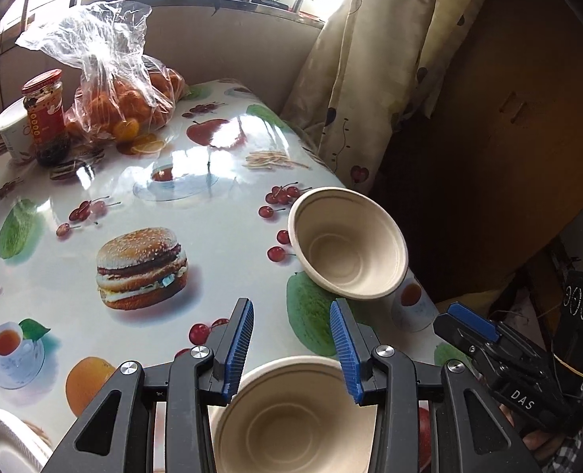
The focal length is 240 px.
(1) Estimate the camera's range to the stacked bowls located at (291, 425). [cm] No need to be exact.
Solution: 15 centimeters
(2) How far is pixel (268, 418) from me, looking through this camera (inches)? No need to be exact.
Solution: 6 inches
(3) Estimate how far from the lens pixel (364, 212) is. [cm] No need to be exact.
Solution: 27 centimeters
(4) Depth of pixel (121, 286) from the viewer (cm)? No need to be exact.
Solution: 18 centimeters
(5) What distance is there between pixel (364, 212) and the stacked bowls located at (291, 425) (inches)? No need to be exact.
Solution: 9 inches
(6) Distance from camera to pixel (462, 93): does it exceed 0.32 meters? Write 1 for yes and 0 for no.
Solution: 1
